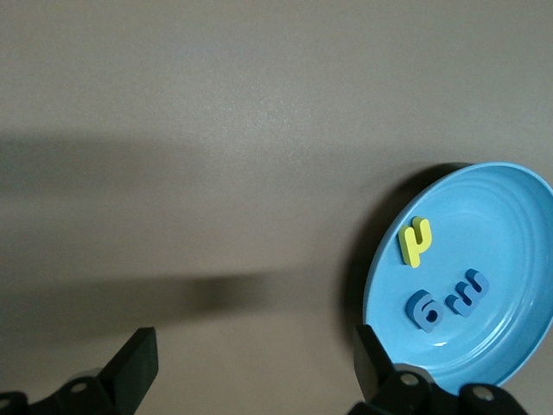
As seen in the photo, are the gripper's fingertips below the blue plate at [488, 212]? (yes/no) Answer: Yes.
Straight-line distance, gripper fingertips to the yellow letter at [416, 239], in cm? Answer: 14.7 centimeters.
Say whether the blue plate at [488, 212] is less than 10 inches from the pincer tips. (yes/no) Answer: Yes.
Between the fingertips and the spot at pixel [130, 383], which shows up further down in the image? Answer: The spot at pixel [130, 383].
